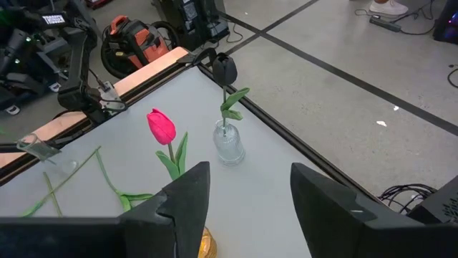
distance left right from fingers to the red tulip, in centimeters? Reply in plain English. For the red tulip: 9.4 cm left.
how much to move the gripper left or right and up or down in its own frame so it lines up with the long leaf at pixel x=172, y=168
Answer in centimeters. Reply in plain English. To line the gripper up with the long leaf at pixel x=172, y=168 in its own frame, it should move 8.6 cm left and 9.8 cm down.
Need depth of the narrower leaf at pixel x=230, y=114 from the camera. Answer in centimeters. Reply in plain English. The narrower leaf at pixel x=230, y=114 sits about 40.1 cm away.
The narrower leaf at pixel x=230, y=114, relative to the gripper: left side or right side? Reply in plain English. I'm going with left.
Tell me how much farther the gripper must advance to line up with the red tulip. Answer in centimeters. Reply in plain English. 16.7 cm.
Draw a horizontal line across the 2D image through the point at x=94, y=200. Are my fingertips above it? Yes.
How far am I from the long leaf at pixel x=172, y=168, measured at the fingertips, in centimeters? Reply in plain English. The gap is 21.6 cm.
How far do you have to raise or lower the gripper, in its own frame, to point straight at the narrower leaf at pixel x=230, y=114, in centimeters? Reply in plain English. The up/down move of the end effector in its own frame that lines it up with the narrower leaf at pixel x=230, y=114 is 5.9 cm down.
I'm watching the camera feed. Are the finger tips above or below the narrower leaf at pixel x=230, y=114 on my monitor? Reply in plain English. The finger tips appear below the narrower leaf at pixel x=230, y=114 in the picture.
